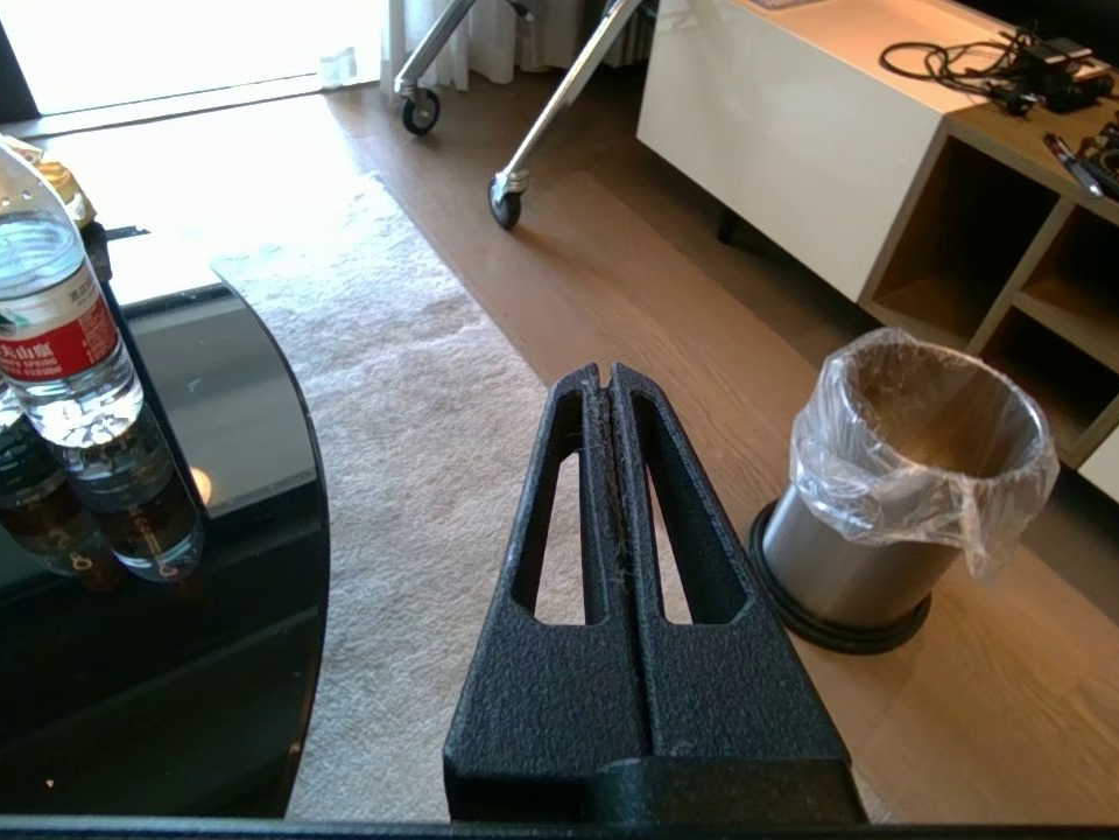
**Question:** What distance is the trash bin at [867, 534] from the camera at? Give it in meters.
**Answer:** 0.649 meters

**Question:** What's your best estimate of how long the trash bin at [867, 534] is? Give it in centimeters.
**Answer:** 36.7 centimeters

